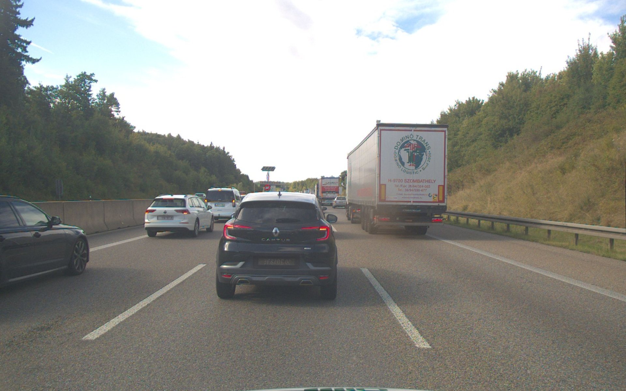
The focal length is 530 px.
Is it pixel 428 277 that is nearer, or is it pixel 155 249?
pixel 428 277

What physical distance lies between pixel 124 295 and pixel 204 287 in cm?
131

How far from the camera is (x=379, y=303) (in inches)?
299

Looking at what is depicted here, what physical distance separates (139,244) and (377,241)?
25.4ft

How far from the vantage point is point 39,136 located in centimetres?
6938

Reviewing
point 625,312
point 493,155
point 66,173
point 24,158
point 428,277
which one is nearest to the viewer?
point 625,312

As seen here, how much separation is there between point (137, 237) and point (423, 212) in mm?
10431

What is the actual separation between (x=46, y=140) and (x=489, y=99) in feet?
184

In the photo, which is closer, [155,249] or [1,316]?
[1,316]

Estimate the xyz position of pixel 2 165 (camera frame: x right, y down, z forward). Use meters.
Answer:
(-30.41, -2.51, 50.63)

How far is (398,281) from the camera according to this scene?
961 cm

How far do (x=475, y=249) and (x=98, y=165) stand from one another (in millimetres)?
74144

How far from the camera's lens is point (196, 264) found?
11.5 m

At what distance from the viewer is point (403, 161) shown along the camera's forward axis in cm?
1879

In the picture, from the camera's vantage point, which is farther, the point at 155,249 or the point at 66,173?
the point at 66,173

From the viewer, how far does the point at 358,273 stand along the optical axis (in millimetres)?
10613

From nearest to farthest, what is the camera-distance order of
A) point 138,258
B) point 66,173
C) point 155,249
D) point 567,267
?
1. point 567,267
2. point 138,258
3. point 155,249
4. point 66,173

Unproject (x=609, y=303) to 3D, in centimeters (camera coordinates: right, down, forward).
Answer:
(430, 157, 776)

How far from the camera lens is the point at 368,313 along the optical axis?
6952 millimetres

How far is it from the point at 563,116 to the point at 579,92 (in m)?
2.26

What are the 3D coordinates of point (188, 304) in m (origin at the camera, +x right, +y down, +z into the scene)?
(-1.82, 1.50, 7.41)

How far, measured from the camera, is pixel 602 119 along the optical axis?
3868 centimetres

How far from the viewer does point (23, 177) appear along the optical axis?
54.8 meters
